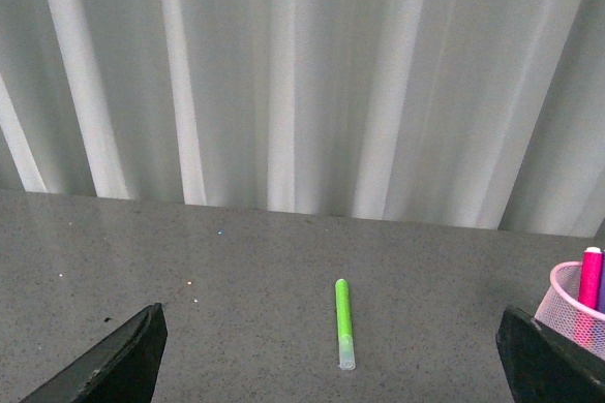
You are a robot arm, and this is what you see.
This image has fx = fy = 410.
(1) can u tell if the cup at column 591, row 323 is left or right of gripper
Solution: Right.
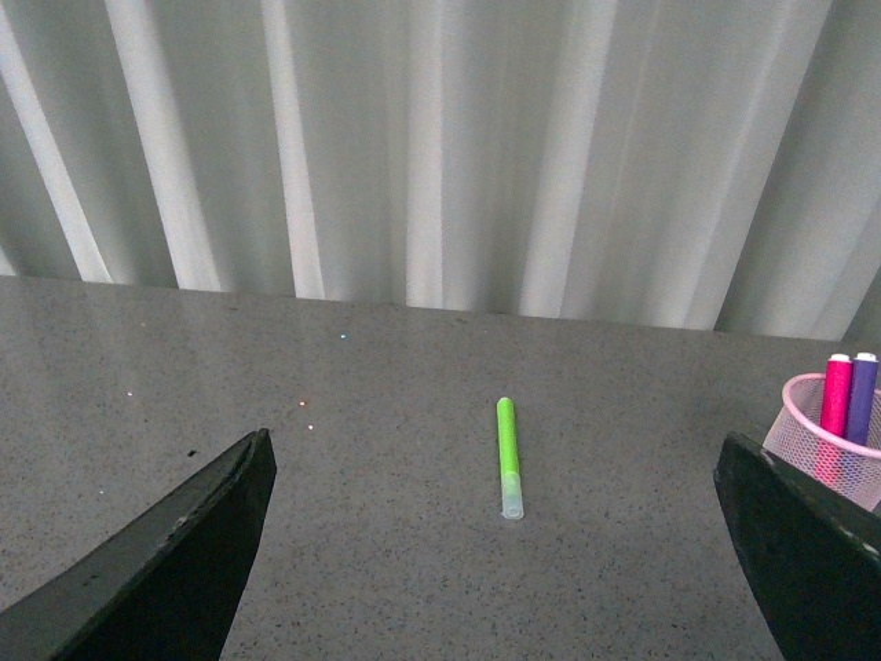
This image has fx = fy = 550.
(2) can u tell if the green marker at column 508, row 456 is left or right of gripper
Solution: Right.
